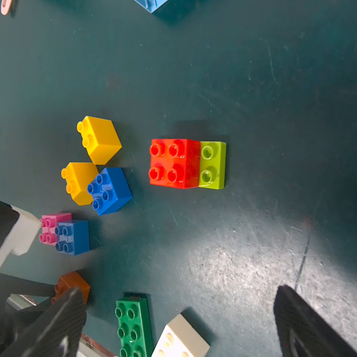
- lateral move to align with the white brick at (181, 352) (cm; count right as positive): 0.6
- the red brick at (174, 163) distance along gripper axis (cm): 9.7
- the lime brick at (212, 164) camera distance (cm): 17.4
- remaining end effector advance to the white brick at (181, 352) (cm): 3.8
- lateral correction for the lime brick at (212, 164): right
- fingertip aim correction toward the red brick at (174, 163) (cm; use signs: + is right and down): [0.0, -1.2]
- Camera frame vertical offset sign from the gripper axis for the lime brick at (212, 164): up
